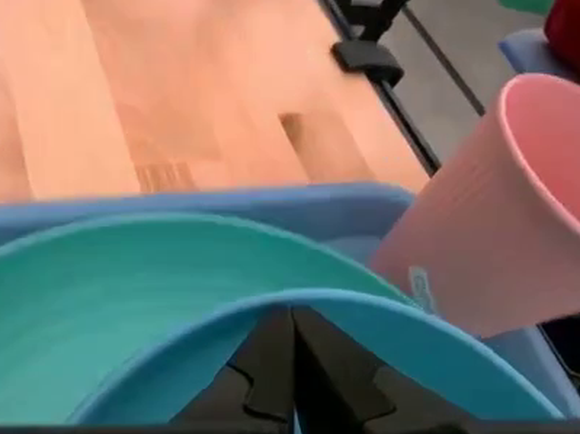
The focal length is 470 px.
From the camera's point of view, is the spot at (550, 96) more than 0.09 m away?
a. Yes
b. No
a.
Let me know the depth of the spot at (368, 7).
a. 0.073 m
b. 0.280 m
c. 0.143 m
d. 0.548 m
d.
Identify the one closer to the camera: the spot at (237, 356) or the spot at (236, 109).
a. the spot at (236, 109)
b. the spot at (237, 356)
b.
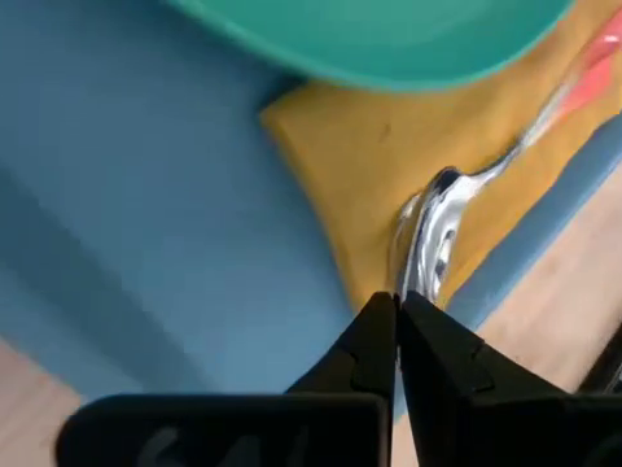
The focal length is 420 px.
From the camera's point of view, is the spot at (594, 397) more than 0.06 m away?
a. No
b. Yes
a.
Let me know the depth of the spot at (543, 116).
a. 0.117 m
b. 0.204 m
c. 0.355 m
b.
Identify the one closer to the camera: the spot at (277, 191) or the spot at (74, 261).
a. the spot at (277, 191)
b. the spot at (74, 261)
b.
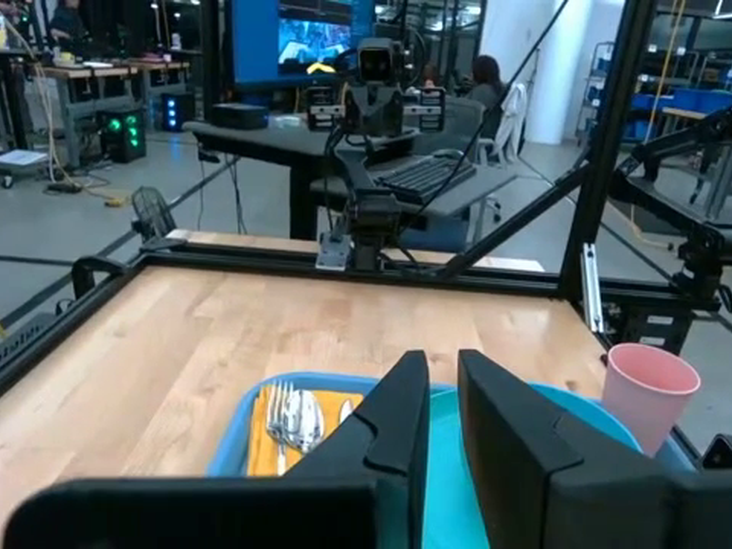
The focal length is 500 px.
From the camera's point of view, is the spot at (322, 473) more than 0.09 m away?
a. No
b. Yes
a.
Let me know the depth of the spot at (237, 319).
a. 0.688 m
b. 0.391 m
a.
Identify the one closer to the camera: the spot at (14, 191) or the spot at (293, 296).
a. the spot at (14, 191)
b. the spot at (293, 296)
b.
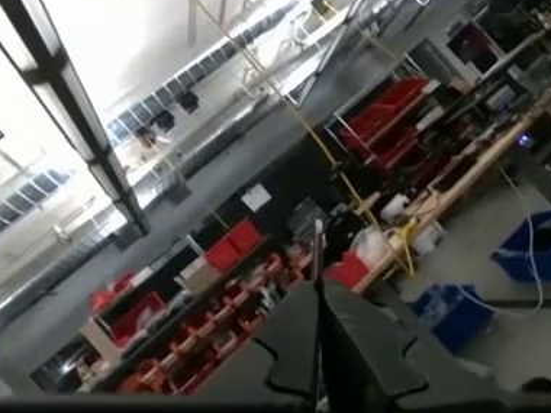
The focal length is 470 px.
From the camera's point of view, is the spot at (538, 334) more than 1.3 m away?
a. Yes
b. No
a.
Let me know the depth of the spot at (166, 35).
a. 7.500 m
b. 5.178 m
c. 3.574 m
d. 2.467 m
c.
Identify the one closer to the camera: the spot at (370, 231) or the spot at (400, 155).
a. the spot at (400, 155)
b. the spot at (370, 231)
b.
